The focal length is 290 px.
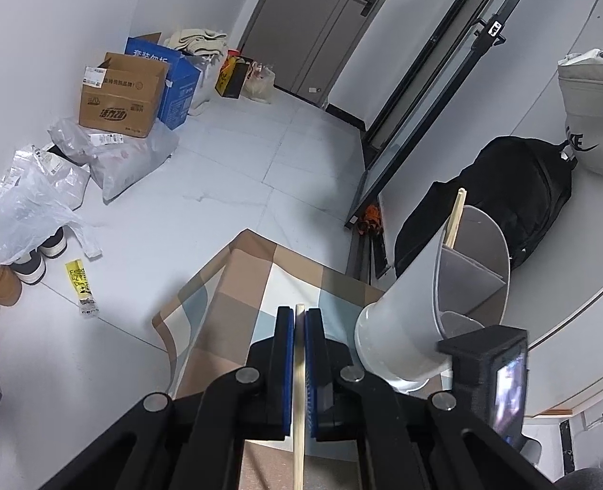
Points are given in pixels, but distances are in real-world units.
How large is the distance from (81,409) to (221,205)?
30.22 inches

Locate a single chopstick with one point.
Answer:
[298, 397]

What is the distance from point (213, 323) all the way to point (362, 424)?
0.687 feet

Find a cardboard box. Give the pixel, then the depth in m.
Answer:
(121, 99), 0.696 m

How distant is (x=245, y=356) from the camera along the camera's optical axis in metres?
0.240

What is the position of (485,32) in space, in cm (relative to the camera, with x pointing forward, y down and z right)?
(60.7, -66.9, 58.5)

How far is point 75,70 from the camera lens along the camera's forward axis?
1.929ft

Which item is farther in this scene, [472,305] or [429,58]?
[429,58]

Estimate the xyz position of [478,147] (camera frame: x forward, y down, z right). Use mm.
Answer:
(797, -315, 578)

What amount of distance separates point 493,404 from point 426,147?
122.4cm

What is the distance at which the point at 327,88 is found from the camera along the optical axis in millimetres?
2167

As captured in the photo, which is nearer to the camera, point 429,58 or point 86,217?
point 86,217

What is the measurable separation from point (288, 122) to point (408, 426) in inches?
73.89

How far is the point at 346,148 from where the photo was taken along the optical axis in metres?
1.877

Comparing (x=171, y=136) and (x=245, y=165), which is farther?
(x=245, y=165)

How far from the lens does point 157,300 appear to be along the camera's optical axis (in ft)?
2.148

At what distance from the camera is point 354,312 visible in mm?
335

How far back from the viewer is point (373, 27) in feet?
5.755

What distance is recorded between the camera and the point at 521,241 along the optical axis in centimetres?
42.2
